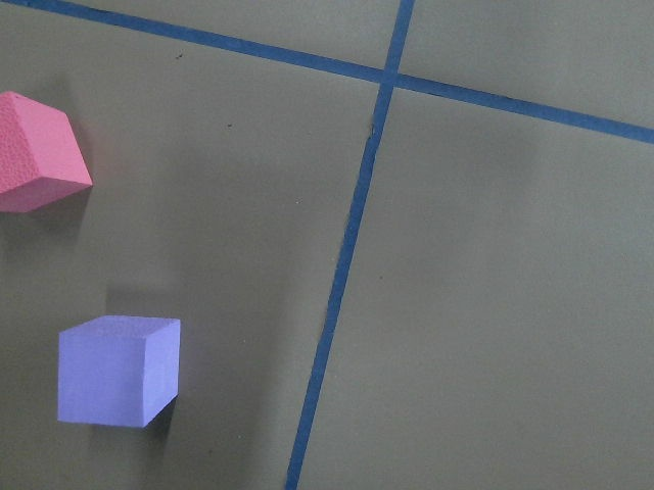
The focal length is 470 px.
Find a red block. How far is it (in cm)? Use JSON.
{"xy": [37, 154], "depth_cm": 30.9}
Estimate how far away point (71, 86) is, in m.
0.364
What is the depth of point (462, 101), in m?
0.349
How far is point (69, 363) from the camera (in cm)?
30.4
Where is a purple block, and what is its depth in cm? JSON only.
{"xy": [119, 369], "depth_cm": 30.3}
